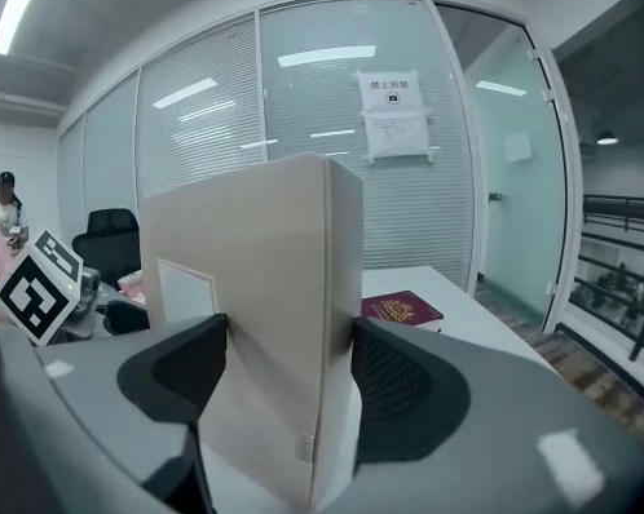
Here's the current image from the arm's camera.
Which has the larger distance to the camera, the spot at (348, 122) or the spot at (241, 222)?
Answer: The spot at (348, 122).
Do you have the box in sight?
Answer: Yes.
